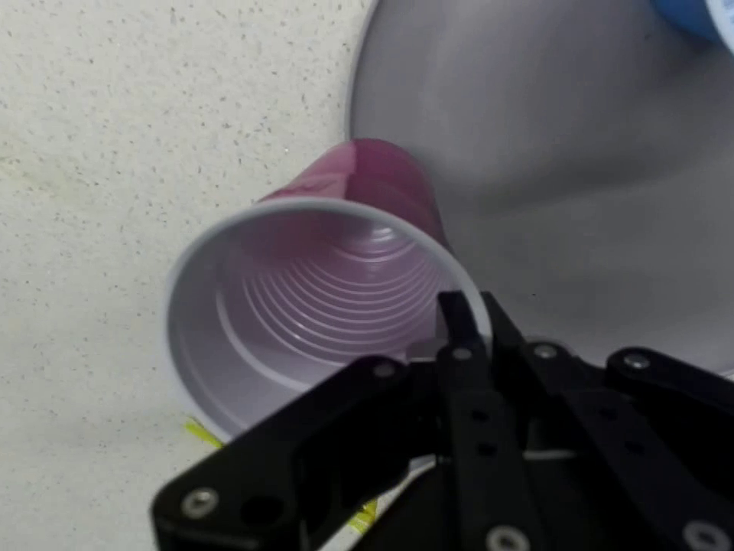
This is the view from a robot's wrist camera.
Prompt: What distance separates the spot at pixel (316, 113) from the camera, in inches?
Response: 11.1 in

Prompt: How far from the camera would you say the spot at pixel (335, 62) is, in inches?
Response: 10.6 in

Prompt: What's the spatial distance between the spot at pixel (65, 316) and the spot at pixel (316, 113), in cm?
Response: 22.1 cm

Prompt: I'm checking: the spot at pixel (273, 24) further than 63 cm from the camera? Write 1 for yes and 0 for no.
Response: 0

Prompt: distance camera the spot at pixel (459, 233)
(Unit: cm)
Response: 29.2 cm

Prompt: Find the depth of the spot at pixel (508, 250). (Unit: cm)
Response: 29.2 cm

